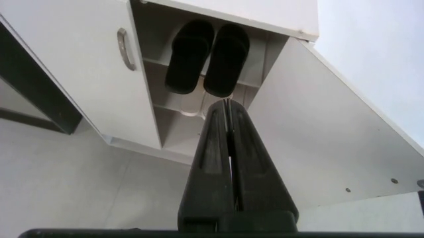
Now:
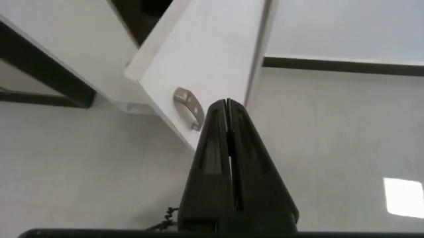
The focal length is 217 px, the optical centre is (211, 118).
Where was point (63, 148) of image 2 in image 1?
[33, 173]
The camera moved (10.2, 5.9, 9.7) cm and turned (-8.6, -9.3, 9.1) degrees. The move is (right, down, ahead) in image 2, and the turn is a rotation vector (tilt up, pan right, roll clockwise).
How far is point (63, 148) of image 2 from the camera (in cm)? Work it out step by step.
Match in image 1: (33, 173)
Lens distortion: small
With the camera's turn undone = (33, 173) rotated by (8.6, 9.3, -9.1) degrees = (96, 157)
Parallax in x = 96 - 63 = 33 px
Pixels from centre = 96 - 211 = -115 px
Depth = (focal length × move right - pixels from centre × move ahead) / parallax = (217 × 10.2 - (-115) × 9.7) / 33 = (2213.4 - (-1115.5)) / 33 = 3328.9 / 33 = 100.9 cm
